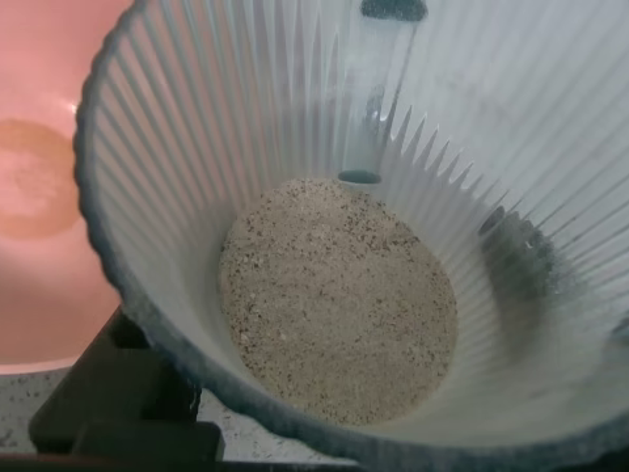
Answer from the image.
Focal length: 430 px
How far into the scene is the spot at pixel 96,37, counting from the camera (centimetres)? 18.5 centimetres
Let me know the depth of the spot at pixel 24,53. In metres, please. 0.182 metres
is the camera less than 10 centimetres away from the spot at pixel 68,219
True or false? False
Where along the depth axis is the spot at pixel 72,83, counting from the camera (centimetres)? 19.6 centimetres
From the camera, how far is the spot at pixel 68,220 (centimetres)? 20.0 centimetres
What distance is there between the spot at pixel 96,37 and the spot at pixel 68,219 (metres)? 0.082 metres
